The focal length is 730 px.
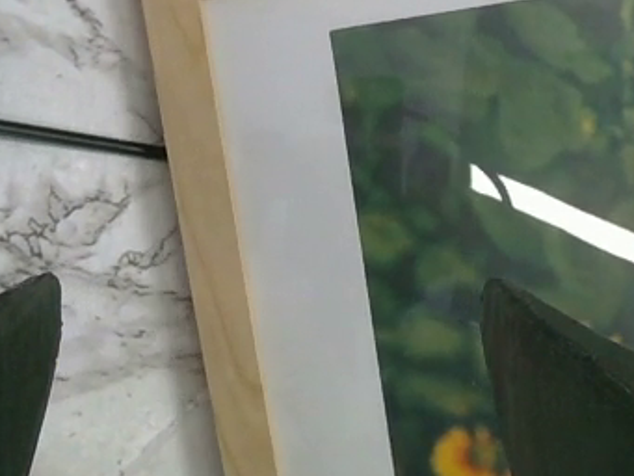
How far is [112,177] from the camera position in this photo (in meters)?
0.269

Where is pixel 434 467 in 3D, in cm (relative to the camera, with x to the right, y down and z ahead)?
(4.4, 8.6, 27.7)

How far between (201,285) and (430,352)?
0.286 feet

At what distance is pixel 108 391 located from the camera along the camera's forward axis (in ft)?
0.898

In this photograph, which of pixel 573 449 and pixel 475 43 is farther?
pixel 475 43

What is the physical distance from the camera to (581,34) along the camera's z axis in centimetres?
25.5

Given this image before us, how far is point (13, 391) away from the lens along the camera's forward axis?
124mm

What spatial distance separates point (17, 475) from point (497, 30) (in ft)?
0.685

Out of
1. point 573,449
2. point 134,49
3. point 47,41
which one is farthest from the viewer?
point 134,49

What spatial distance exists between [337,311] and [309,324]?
11 mm

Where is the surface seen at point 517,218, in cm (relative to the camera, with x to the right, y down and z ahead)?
(7.1, -0.7, 26.0)

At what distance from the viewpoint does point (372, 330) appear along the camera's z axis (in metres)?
0.272

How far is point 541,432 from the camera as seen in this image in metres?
0.114

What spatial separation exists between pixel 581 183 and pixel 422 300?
6.9cm

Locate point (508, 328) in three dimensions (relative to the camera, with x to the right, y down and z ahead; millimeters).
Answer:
(34, 16, 131)

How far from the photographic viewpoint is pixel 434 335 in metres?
0.268

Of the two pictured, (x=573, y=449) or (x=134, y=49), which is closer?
(x=573, y=449)

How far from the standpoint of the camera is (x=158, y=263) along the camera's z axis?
284 millimetres

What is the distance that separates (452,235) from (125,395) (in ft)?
0.448

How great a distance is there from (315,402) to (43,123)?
0.463 ft

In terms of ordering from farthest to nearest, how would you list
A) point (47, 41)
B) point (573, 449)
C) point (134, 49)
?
point (134, 49) → point (47, 41) → point (573, 449)

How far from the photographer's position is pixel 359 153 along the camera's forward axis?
10.44 inches
